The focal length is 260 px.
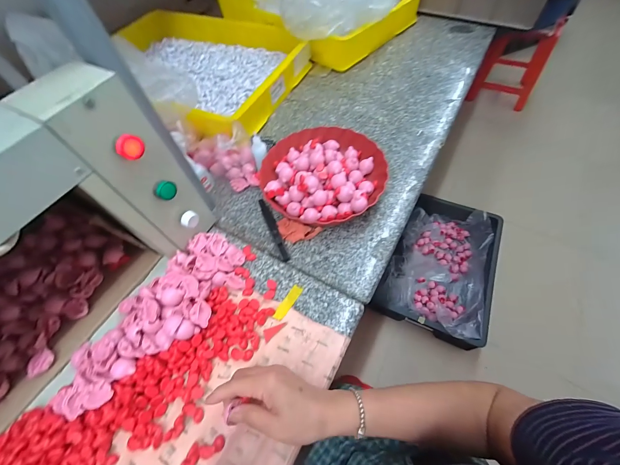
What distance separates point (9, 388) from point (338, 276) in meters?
0.495

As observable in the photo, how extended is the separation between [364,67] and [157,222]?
0.740 meters

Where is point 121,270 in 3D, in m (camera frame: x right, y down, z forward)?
(-0.324, 0.066, 0.451)

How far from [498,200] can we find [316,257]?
5.157 ft

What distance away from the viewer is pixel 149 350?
1.196ft

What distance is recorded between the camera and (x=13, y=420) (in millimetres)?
352

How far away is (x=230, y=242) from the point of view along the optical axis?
1.614 ft

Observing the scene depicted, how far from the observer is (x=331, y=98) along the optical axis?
0.720 metres

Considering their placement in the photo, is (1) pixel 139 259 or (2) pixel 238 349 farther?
(1) pixel 139 259

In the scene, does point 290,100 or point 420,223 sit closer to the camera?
point 290,100

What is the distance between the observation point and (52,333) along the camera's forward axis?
40.3 centimetres

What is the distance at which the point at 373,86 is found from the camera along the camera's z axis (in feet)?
2.415

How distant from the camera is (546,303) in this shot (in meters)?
1.217

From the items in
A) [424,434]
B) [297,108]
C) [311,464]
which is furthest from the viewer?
[297,108]

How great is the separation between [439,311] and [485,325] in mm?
162

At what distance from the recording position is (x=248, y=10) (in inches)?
39.60

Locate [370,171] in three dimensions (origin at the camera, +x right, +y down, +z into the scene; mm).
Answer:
(124, -125, 540)

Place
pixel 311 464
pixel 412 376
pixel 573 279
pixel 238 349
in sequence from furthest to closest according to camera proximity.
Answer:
pixel 573 279 → pixel 412 376 → pixel 311 464 → pixel 238 349

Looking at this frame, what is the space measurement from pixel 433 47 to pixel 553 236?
103.6cm

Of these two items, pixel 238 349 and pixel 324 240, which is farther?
pixel 324 240

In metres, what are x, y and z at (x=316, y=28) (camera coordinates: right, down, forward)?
(0.016, -0.536, 0.691)

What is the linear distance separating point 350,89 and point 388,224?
46.1cm

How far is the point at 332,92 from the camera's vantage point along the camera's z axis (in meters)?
0.735
